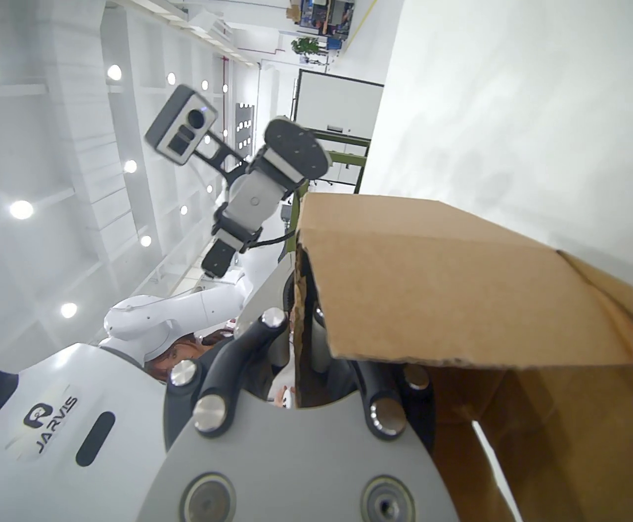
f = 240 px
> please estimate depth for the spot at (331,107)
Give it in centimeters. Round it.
137cm
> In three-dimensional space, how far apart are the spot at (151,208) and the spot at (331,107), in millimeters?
4335mm
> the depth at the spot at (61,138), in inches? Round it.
120in
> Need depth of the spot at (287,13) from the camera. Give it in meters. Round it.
3.51m
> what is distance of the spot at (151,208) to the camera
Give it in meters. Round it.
4.32m
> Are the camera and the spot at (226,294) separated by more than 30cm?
Yes
